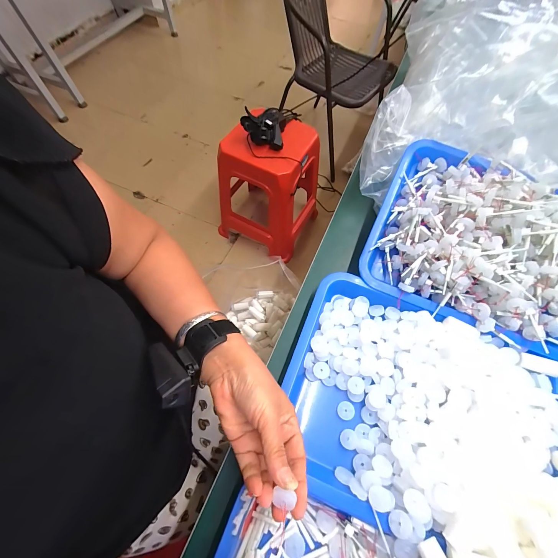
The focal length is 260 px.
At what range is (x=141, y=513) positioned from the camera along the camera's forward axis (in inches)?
13.36

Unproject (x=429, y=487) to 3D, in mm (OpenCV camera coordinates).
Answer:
(149, 208, 260)

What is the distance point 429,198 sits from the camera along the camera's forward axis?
370mm

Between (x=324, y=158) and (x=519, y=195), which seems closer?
(x=519, y=195)

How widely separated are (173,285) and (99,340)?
95 mm

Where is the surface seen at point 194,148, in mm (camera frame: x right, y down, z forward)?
(-522, -804, 1606)

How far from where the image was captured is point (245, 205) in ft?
5.055

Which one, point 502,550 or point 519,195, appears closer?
point 502,550

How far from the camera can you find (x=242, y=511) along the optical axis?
260mm

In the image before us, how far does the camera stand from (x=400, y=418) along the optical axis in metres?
0.305

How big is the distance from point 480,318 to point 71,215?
0.458 meters

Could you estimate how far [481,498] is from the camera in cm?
26.0

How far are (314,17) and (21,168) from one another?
1.765 m

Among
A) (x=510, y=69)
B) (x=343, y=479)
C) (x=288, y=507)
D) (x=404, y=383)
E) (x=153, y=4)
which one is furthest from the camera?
(x=153, y=4)

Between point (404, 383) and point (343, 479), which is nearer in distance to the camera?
point (343, 479)

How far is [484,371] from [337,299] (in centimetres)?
19.6

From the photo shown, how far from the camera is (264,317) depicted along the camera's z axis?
2.284 feet

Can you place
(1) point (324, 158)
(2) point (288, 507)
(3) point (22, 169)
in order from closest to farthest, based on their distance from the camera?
(3) point (22, 169), (2) point (288, 507), (1) point (324, 158)

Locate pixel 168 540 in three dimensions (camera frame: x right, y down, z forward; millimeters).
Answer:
(-164, 390, 390)

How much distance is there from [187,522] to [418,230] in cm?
55.5

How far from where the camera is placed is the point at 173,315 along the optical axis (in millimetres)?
293

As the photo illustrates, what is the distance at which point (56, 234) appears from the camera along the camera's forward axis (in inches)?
8.05

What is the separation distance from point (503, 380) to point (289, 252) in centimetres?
92.9
